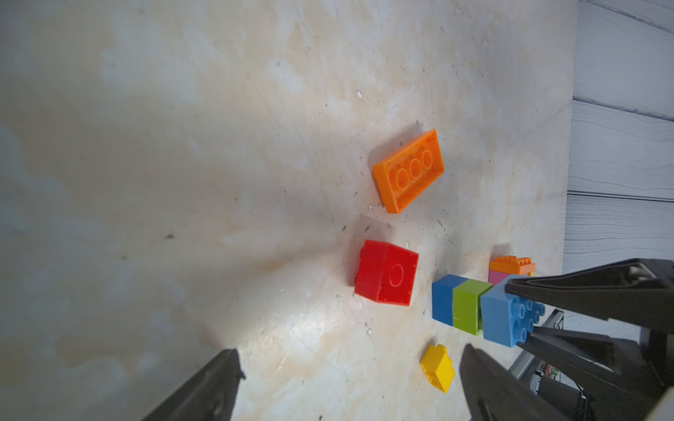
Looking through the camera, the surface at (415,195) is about 15.9 cm away.
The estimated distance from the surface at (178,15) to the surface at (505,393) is 16.0 cm.
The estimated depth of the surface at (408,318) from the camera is 18.5 cm.
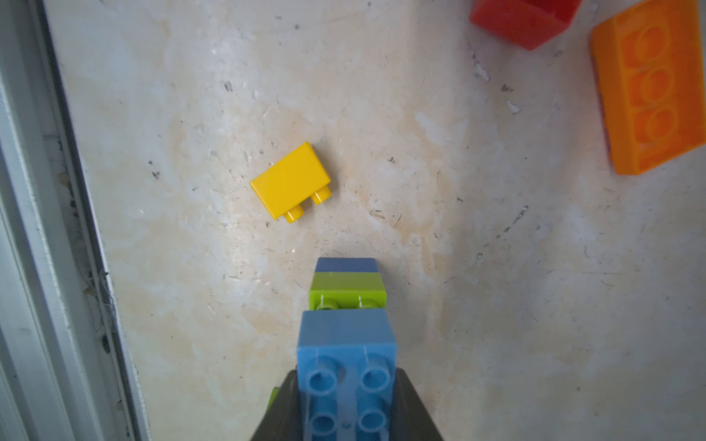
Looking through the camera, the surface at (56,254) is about 13.3 cm away.
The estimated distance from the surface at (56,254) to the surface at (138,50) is 11.0 cm.
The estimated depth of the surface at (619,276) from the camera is 13.8 cm.
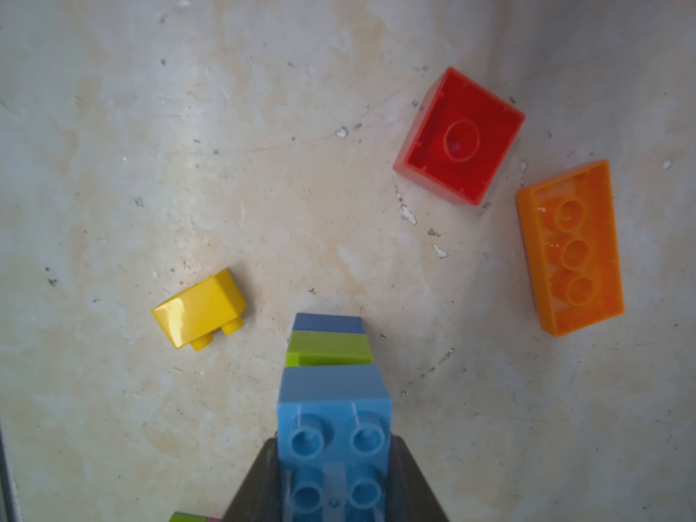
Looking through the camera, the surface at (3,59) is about 11.3 cm away.
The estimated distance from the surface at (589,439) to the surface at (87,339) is 26.6 cm.
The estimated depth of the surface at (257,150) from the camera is 12.5 cm.
